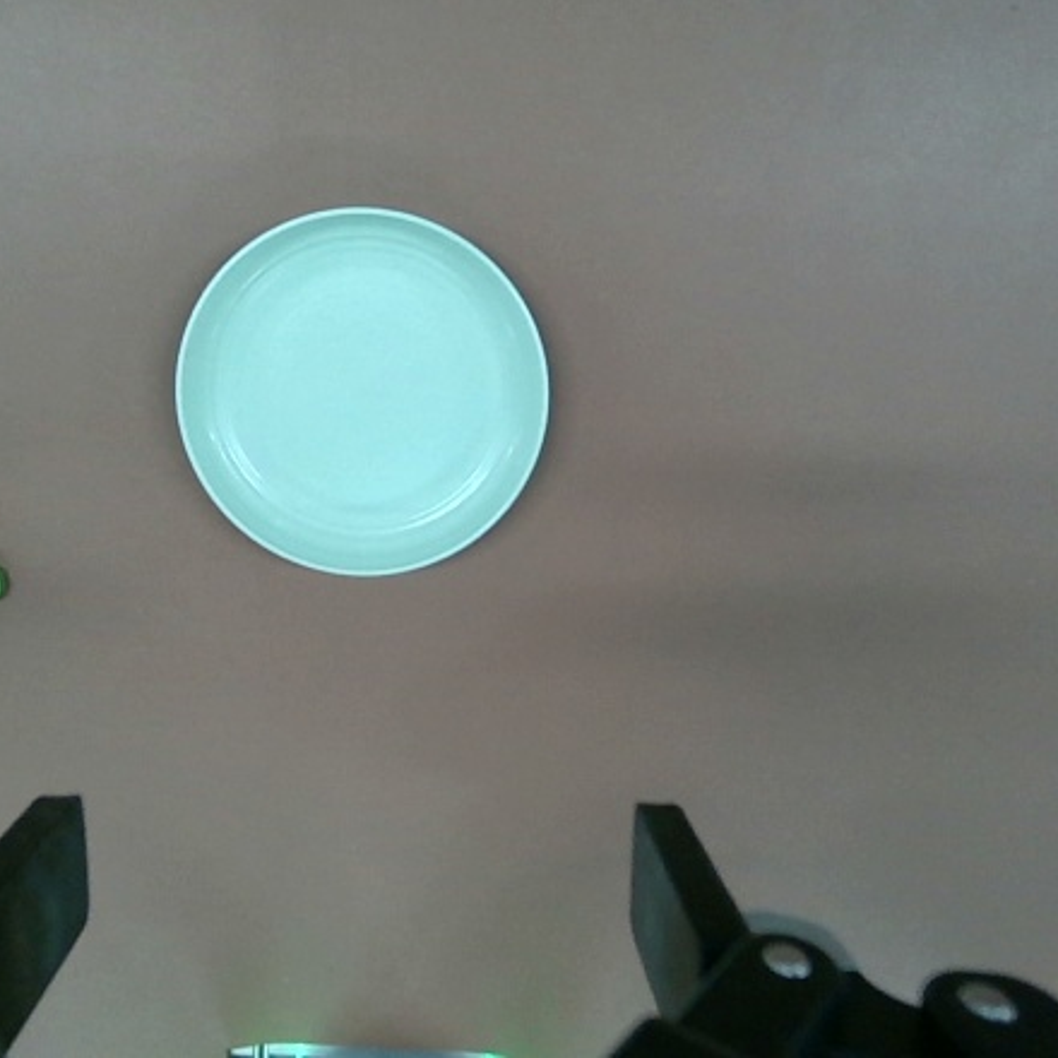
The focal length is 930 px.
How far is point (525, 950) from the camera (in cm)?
61.8
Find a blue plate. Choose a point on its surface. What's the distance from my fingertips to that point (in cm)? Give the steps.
Where the fingertips would meet: at (367, 823), depth ≈ 16.4 cm
Blue plate: at (366, 395), depth ≈ 51.4 cm
Forward = object depth - fingertip depth = 51.4 - 16.4 = 35.0 cm
Right of the fingertips ≈ -2.4 cm
Down from the fingertips ≈ -10.9 cm
Straight-line distance = √(forward² + right² + down²) = √(35.0² + (-2.4)² + (-10.9)²) = 36.7 cm
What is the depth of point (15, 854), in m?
0.13
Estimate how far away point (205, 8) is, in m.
0.47
